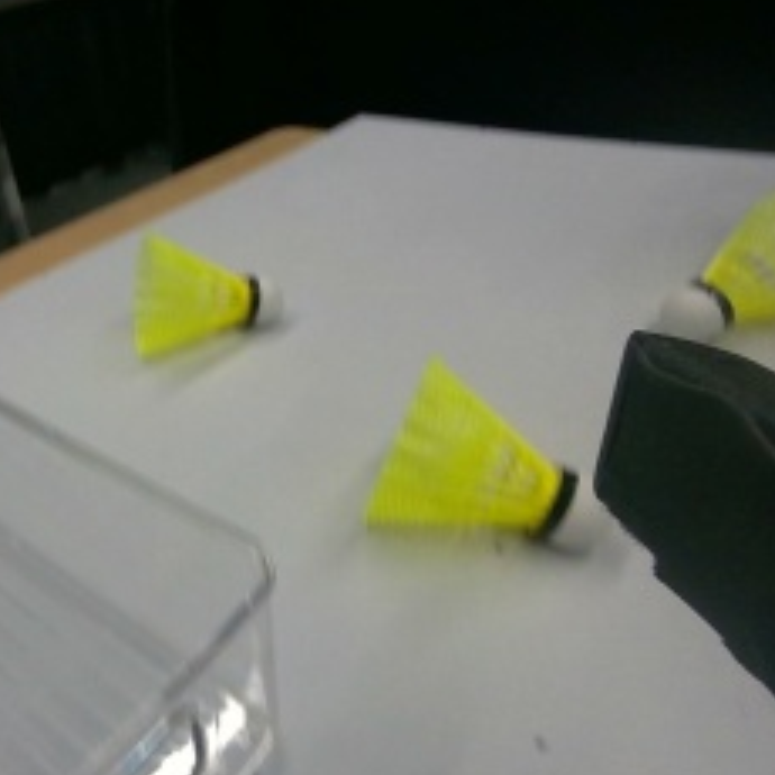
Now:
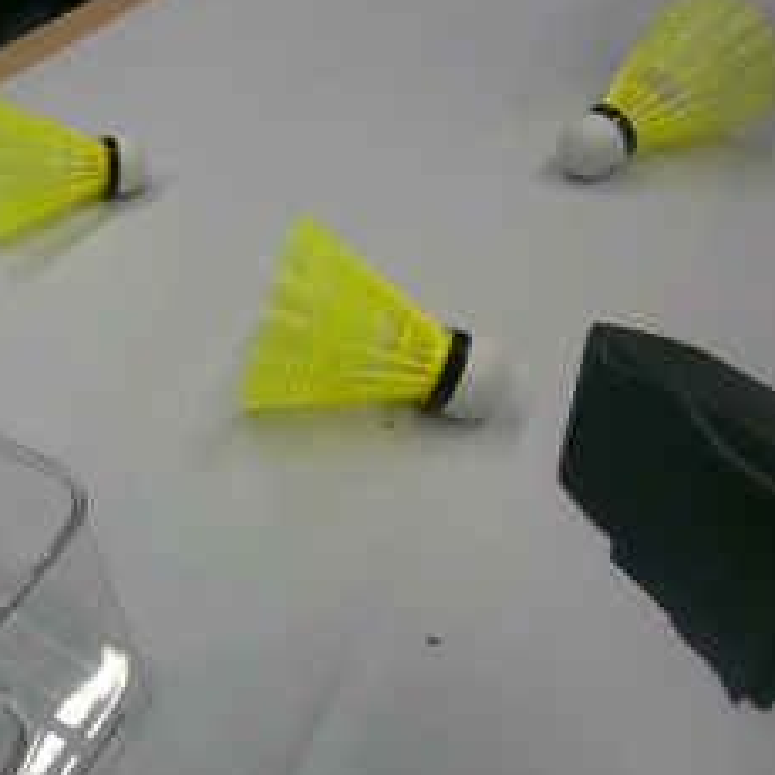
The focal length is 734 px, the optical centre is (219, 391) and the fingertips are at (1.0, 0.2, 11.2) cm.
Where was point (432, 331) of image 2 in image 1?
[543, 468]
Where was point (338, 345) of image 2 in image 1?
[459, 472]
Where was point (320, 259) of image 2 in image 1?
[448, 396]
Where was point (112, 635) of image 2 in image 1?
[263, 700]
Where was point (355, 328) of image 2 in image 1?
[474, 459]
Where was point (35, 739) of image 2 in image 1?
[203, 764]
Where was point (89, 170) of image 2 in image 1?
[232, 303]
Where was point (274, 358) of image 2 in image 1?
[402, 478]
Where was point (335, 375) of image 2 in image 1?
[453, 498]
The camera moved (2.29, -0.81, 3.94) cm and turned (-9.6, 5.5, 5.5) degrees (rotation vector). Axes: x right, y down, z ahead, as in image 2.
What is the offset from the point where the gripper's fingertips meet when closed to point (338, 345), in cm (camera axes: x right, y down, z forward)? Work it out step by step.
In image 1: (459, 472)
Lens distortion: small
Without the rotation = (459, 472) rotated by (9.6, -5.5, -5.5) degrees = (383, 329)
Disparity in x = 383 - 338 = 45 px
Pixels from centre = 383 - 219 = 164 px
Depth = (focal length · move right - pixels from centre · move ahead) / disparity = (734 · 2.29 - 164 · 3.94) / 45 = (1680.86 - 646.16) / 45 = 1034.7 / 45 = 23.0 cm
Right of the camera = (x - centre x) · depth / focal length = (338 - 219) · 23.0 / 734 = 3.7 cm
Down from the camera = (y - centre y) · depth / focal length = (345 - 391) · 23.0 / 734 = -1.4 cm
Offset = (right, down, depth) - fingertips = (3.7, -1.4, 23.0) - (1.0, 0.2, 11.2) = (2.7, -1.6, 11.8) cm
Would the fingertips close on that exact spot? no
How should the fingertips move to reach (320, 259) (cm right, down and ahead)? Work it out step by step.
In image 1: (448, 396)
Lens distortion: small
Without the rotation = (448, 396) rotated by (9.6, -5.5, -5.5) degrees = (369, 255)
Disparity in x = 369 - 320 = 49 px
Pixels from centre = 369 - 219 = 150 px
Depth = (focal length · move right - pixels from centre · move ahead) / disparity = (734 · 2.29 - 150 · 3.94) / 49 = (1680.86 - 591) / 49 = 1089.86 / 49 = 22.2 cm
Right of the camera = (x - centre x) · depth / focal length = (320 - 219) · 22.2 / 734 = 3.1 cm
Down from the camera = (y - centre y) · depth / focal length = (259 - 391) · 22.2 / 734 = -4.0 cm
Offset = (right, down, depth) - fingertips = (3.1, -4.0, 22.2) - (1.0, 0.2, 11.2) = (2.1, -4.2, 11.0) cm
Would the fingertips close on that exact spot? no
